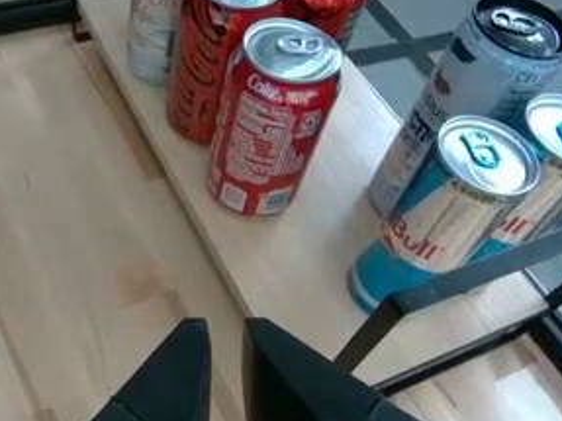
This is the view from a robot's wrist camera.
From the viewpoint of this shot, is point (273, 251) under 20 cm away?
Nope.
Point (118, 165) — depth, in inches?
19.7 in.
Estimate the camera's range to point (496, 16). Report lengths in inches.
14.7 in.
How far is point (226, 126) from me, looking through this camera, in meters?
0.390 m.
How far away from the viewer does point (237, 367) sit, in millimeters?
423 mm.
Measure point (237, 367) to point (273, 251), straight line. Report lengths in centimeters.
8.1 cm.
